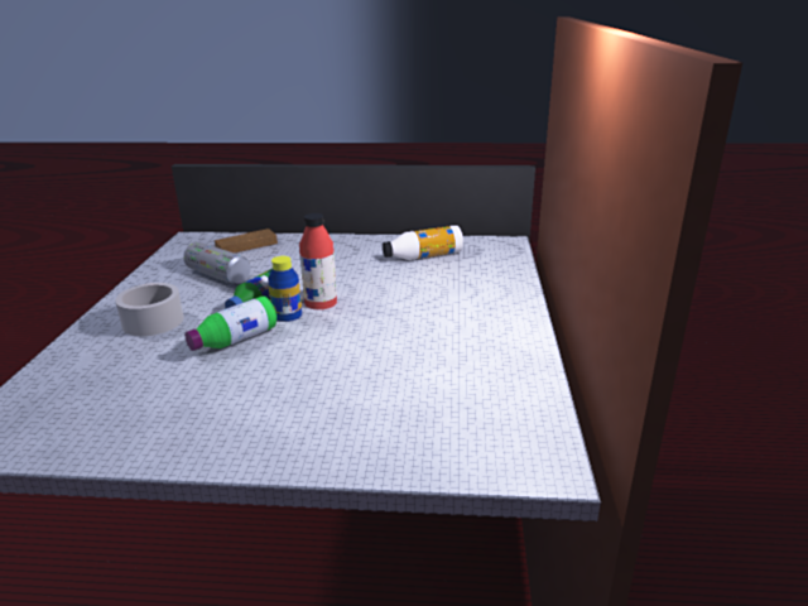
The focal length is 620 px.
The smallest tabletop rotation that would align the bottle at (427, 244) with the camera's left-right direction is 20°.
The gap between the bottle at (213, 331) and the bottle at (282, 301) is 0.02 m.
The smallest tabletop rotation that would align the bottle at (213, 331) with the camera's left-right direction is 43°.
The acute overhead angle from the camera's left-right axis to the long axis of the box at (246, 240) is 32°.
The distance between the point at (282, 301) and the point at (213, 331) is 0.13 m.
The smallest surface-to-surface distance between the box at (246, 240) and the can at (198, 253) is 0.04 m.
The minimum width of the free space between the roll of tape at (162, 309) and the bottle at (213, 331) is 0.08 m.
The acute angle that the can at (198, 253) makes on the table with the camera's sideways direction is 37°.
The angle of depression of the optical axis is 27°.
